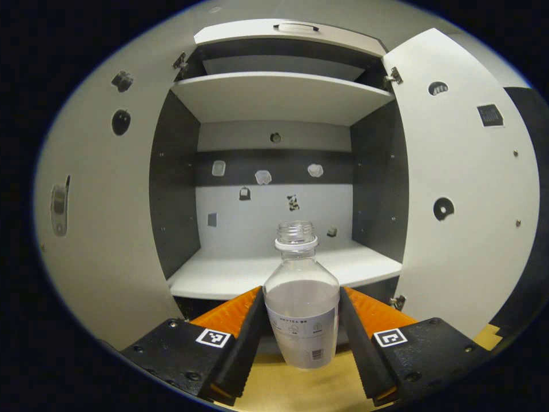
(1) Camera-to-cabinet at x=274, y=97 range? Use a full sentence.
Solution: From the lens, the cabinet at x=274, y=97 is about 36.3 centimeters away.
(2) How much further from the lens than the spot at x=410, y=169 is the spot at x=190, y=275? Use a full sentence.
Solution: From the viewpoint, the spot at x=190, y=275 is farther than the spot at x=410, y=169 by approximately 4.8 centimeters.
(3) How far back from the lens is the spot at x=184, y=242? Use a full sentence.
Solution: The z-distance from the camera to the spot at x=184, y=242 is 40.3 centimeters.
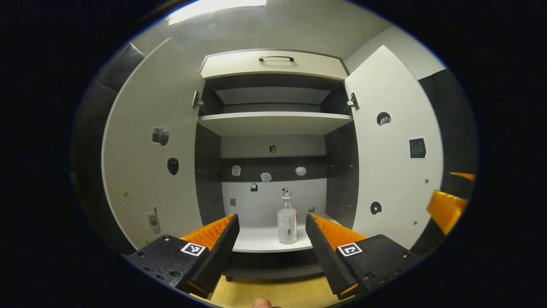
(4) Camera-to-handle at x=275, y=57 range? Use a full sentence.
Solution: From the lens, the handle at x=275, y=57 is about 35.2 centimeters away.
(5) How far back from the lens is the spot at x=339, y=147? Use a full sentence.
Solution: The z-distance from the camera to the spot at x=339, y=147 is 48.1 centimeters.
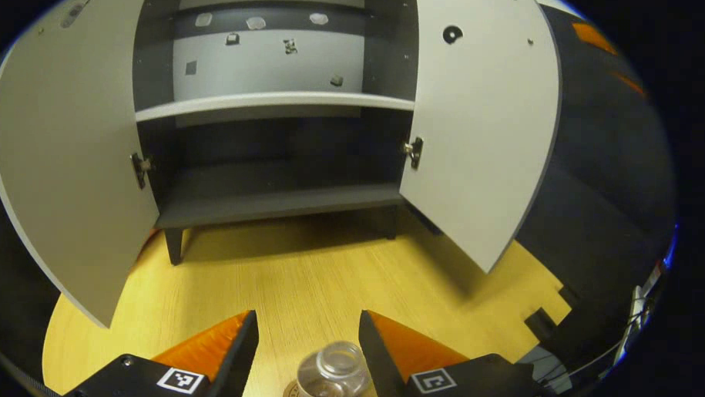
(6) Camera-to-cabinet at x=279, y=99 range? Use a full sentence.
Solution: From the lens, the cabinet at x=279, y=99 is about 30.8 centimeters away.
(7) How far back from the lens is the spot at x=315, y=129? Use a full sentence.
Solution: The z-distance from the camera to the spot at x=315, y=129 is 61.7 centimeters.
